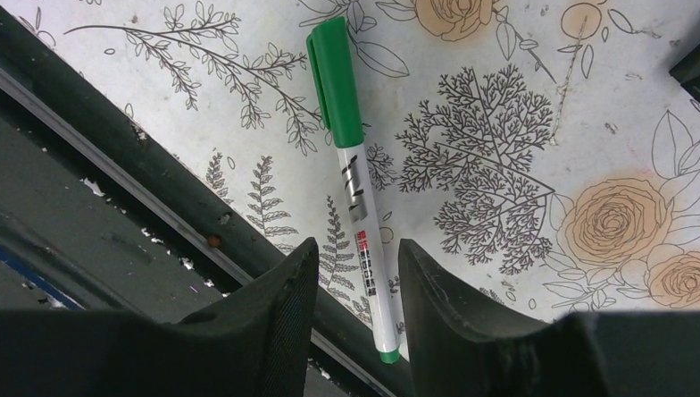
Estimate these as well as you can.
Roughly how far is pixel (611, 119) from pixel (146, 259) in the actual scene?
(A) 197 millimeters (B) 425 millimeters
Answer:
(A) 197 millimeters
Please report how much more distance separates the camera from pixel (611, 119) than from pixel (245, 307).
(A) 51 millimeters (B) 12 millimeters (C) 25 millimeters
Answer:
(A) 51 millimeters
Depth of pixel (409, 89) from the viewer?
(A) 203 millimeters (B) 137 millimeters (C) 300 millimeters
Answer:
(B) 137 millimeters
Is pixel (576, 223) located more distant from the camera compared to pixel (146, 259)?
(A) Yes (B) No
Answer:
(B) No
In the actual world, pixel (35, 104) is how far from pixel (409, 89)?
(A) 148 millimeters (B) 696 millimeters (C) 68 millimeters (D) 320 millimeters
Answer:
(A) 148 millimeters
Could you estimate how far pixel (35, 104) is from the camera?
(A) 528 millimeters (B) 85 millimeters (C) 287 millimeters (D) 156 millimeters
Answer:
(D) 156 millimeters
